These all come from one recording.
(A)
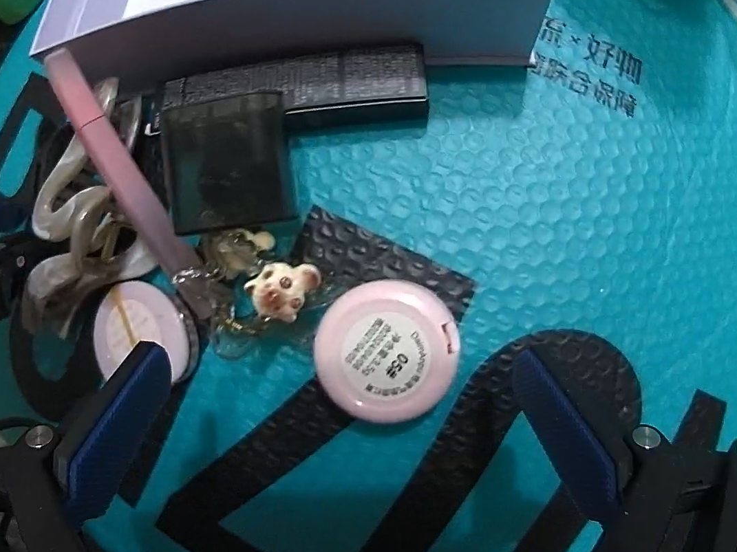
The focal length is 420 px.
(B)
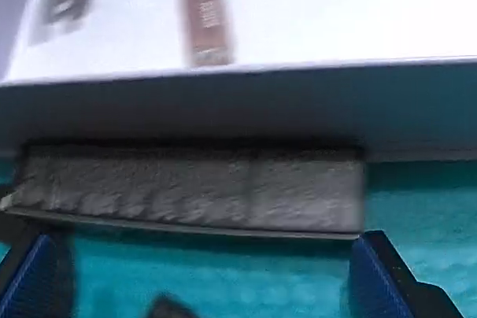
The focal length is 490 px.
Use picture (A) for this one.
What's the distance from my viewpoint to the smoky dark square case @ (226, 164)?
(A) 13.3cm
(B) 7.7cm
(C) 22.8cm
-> A
